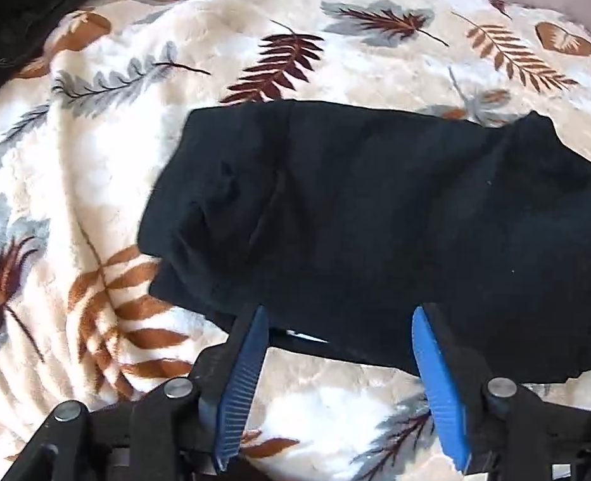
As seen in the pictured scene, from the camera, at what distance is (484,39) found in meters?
0.414

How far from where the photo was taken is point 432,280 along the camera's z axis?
20.9cm

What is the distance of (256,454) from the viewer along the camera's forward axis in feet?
0.607

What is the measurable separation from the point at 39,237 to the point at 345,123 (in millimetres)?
218

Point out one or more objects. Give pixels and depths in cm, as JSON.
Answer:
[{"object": "fluffy blanket", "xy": [88, 178], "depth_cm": 24.5}]

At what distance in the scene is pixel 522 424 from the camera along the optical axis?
0.060 meters

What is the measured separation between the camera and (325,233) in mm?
219

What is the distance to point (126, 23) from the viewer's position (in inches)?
14.18

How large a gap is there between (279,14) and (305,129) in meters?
0.244

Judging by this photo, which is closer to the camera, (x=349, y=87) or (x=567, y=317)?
(x=567, y=317)

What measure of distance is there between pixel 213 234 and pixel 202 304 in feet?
0.126

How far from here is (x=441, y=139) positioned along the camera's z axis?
0.247 meters

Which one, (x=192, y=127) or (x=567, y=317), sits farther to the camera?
(x=192, y=127)

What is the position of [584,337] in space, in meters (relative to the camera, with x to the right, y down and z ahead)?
(0.178, 0.065, 0.189)

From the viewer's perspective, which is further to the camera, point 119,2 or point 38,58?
point 119,2

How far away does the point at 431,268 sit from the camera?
0.698ft

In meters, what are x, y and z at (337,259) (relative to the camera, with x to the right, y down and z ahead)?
(0.023, 0.011, 0.214)

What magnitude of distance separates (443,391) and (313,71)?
0.322 metres
